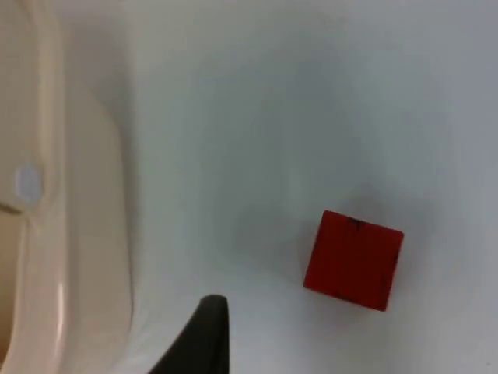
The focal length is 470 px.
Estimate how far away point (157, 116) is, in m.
0.372
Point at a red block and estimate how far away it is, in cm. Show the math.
Pixel: (354, 261)
Opposite edges: (313, 249), (393, 272)
Apparent size = sqrt((393 - 313)^2 + (272 - 249)^2) = 83 px
Physical size ≈ 4.8 cm
Depth = focal length * physical size / apparent size = 470 * 4.8 / 83 = 27.2 cm
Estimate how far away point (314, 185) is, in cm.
34.5
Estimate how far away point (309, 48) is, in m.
0.370
